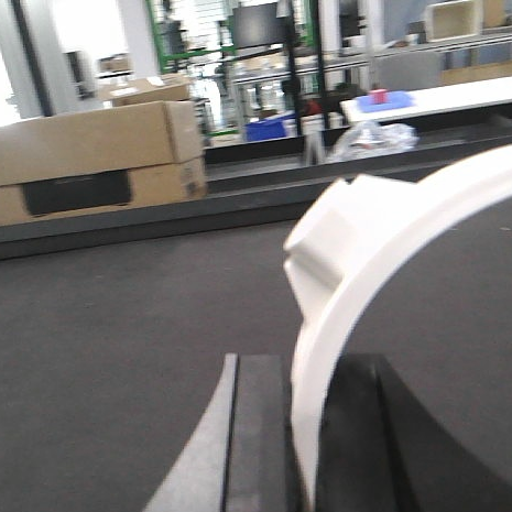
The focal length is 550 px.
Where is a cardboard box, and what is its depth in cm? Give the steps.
Pixel: (175, 182)
Endpoints: (89, 175), (94, 213)
Span in the image = √((94 - 89)² + (213 - 175)²) = 38 px
True span ≈ 8.0 cm
Distance = focal length · true span / span in the image = 550 · 8.0 / 38 = 115.8 cm
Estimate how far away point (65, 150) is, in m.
1.130
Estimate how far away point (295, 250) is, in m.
0.098
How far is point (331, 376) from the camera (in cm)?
9.7
